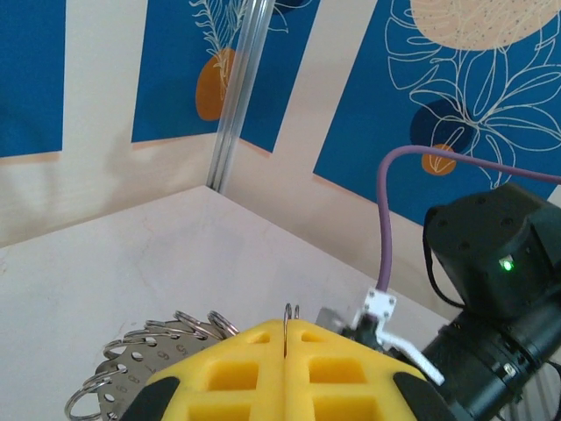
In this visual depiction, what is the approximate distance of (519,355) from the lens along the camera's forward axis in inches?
8.58

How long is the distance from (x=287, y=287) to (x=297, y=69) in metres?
0.46

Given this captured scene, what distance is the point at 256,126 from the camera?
821 mm

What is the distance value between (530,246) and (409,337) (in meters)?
0.44

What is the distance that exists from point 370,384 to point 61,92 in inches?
21.98

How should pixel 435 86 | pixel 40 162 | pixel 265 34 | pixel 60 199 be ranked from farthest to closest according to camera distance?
pixel 265 34
pixel 435 86
pixel 60 199
pixel 40 162

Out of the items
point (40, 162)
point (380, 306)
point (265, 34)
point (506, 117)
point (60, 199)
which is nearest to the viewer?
point (380, 306)

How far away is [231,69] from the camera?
0.77 m

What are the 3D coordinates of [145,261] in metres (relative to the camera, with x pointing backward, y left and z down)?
(-0.546, 0.215, 0.082)

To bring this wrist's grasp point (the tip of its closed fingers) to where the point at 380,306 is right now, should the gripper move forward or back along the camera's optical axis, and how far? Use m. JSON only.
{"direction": "forward", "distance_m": 0.126}

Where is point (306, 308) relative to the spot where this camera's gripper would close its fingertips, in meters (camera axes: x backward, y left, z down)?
(-0.471, -0.040, 0.126)

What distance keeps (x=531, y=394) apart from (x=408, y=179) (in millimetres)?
409

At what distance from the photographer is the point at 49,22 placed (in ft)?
1.40

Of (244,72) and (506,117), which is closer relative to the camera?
(506,117)

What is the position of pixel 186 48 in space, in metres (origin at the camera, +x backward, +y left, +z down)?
(-0.630, 0.174, -0.296)

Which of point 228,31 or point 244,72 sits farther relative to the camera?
point 244,72

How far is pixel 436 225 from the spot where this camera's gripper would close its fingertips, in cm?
17.1

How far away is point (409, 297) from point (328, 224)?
0.24m

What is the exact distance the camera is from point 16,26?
400 millimetres

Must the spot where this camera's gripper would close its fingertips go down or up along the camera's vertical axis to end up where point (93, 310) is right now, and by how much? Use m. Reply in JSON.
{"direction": "down", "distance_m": 0.093}

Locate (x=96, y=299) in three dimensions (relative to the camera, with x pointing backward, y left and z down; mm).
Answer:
(-453, 244, 118)

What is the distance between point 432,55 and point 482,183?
25.1cm

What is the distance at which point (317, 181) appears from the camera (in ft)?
2.57

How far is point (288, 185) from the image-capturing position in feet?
2.69

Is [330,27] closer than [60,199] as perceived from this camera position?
No

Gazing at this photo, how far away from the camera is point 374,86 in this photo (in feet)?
2.22

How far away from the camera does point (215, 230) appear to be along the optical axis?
0.69m
